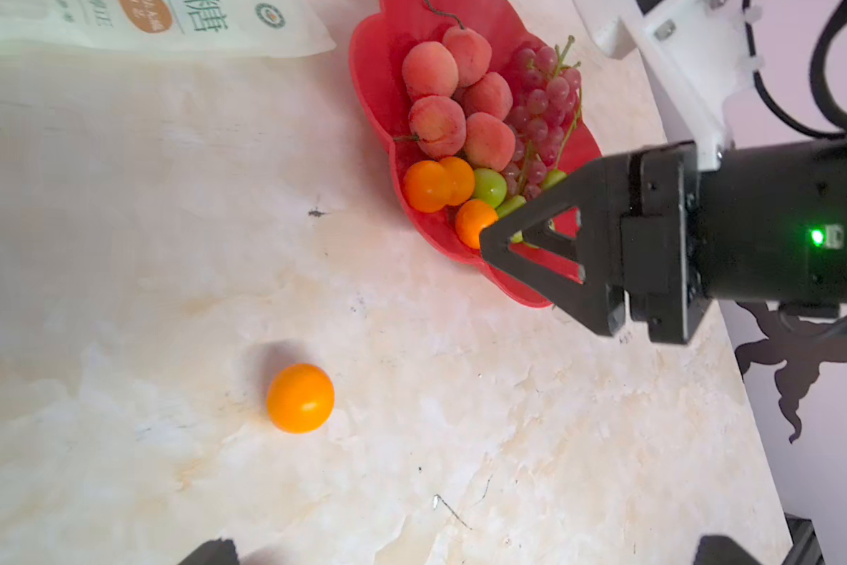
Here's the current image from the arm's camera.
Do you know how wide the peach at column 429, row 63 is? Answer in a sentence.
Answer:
The peach at column 429, row 63 is approximately 0.039 m in width.
